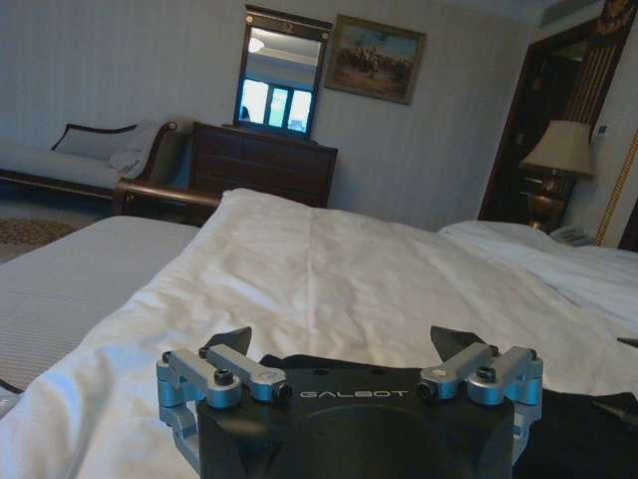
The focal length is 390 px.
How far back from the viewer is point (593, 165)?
8.273 ft

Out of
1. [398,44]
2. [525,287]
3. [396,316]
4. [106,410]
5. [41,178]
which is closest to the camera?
[106,410]

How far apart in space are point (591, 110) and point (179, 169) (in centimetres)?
317.0

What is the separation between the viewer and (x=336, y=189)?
376.7 centimetres

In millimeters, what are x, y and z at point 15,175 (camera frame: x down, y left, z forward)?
(-505, 2225, 2836)

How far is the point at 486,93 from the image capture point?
11.934 feet

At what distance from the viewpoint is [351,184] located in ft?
12.341

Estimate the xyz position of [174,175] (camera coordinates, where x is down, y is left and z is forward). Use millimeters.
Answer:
(-603, 1272, 3413)

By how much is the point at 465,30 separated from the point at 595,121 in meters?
1.510

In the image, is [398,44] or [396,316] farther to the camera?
[398,44]

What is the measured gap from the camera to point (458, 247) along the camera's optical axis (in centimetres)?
155.7

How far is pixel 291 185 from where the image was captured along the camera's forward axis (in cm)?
324.2

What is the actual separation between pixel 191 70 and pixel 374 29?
162.6cm

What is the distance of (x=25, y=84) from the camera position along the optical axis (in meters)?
3.351

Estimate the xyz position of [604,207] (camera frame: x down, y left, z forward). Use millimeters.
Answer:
(-228, -1724, 2378)

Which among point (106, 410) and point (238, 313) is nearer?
point (106, 410)

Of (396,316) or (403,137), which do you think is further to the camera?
(403,137)

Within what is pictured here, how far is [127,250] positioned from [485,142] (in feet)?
11.372

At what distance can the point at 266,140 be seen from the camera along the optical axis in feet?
10.290

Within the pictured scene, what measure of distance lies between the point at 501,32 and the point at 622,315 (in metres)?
3.413

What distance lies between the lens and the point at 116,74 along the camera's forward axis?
3378 millimetres

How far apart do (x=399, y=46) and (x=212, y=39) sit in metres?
1.620

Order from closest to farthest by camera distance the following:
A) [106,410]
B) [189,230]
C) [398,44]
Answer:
[106,410] → [189,230] → [398,44]
